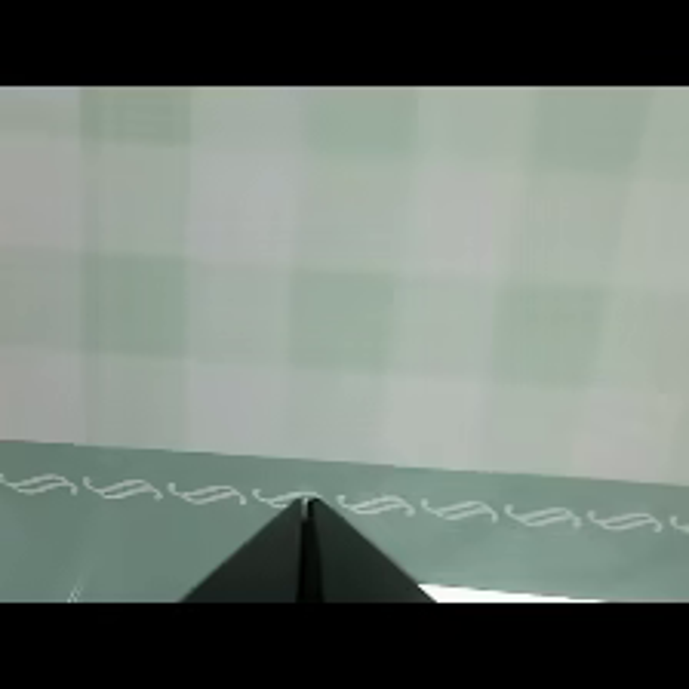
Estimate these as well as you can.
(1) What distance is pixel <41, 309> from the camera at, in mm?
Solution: Around 280 mm.
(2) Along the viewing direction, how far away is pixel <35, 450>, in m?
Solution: Around 0.300 m.
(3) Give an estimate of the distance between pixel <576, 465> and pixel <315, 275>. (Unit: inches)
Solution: Around 5.4 in.
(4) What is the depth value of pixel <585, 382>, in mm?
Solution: Around 288 mm.
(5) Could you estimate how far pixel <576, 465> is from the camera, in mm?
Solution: Around 300 mm.
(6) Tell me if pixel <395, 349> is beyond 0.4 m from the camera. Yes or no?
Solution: No.
